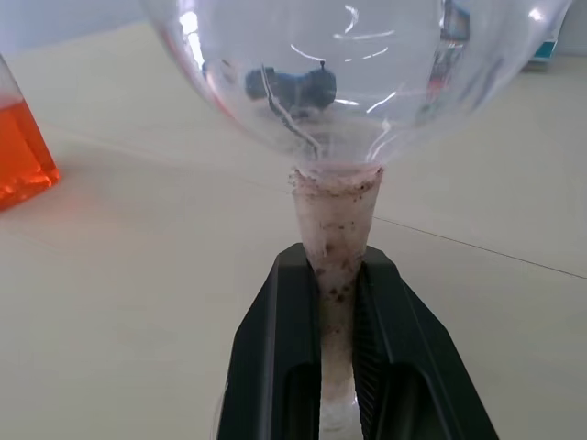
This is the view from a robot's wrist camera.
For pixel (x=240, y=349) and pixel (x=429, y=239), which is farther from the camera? pixel (x=429, y=239)
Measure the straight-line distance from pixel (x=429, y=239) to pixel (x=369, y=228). 10.4 centimeters
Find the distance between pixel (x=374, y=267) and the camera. 7.7 centimeters
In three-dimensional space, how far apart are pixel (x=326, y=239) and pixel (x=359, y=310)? 1.7 centimeters
